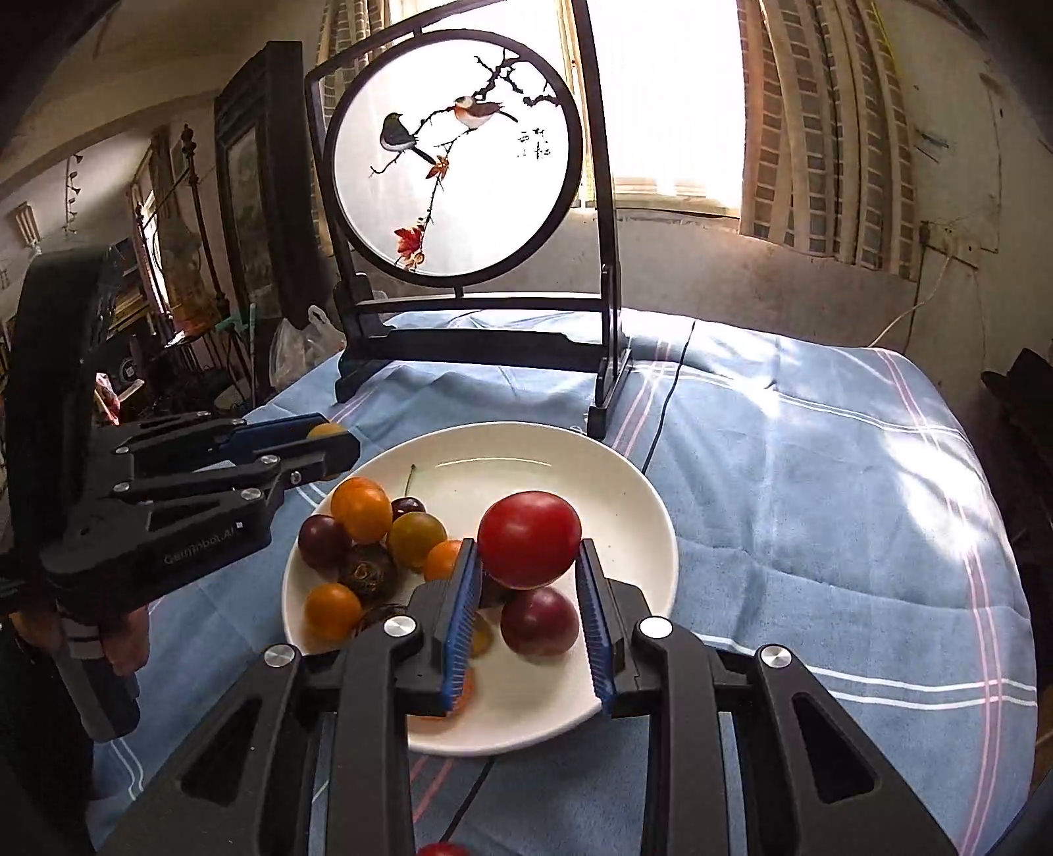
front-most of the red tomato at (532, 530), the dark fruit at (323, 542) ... red tomato
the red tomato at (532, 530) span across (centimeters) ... 3.0
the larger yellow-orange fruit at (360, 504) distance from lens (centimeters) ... 24.5
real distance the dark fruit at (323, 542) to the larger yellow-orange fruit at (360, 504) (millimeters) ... 37
